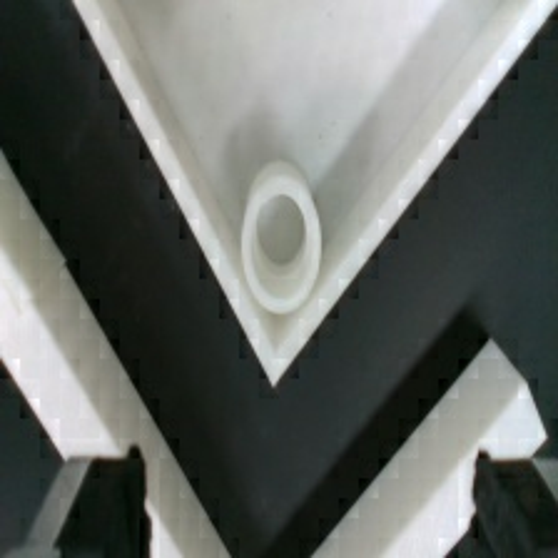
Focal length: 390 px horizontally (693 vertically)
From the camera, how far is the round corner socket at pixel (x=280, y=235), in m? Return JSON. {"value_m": 0.187}
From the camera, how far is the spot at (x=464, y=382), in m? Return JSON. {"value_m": 0.199}
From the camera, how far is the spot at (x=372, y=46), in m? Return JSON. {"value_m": 0.175}
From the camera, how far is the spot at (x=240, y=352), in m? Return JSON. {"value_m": 0.197}
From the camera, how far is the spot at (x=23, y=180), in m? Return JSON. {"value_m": 0.178}
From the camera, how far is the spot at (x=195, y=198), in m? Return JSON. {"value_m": 0.153}
